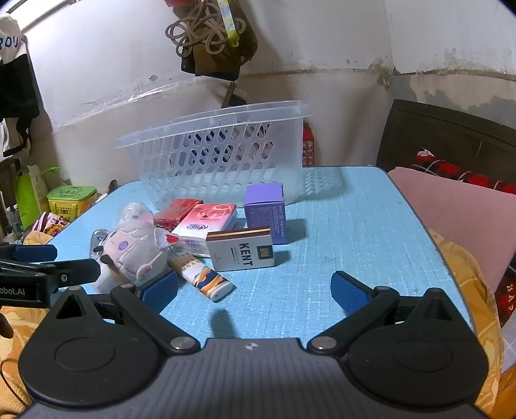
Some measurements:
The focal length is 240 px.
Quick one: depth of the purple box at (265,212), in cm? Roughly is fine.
Roughly 22 centimeters.
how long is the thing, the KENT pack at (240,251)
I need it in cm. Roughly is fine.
Roughly 5 centimeters.
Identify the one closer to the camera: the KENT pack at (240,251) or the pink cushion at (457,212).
The KENT pack.
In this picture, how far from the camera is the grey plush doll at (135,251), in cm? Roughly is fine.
Roughly 18 centimeters.
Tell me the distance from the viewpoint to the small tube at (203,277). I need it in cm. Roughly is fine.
Roughly 20 centimeters.
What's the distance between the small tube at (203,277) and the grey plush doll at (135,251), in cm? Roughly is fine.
Roughly 6 centimeters.
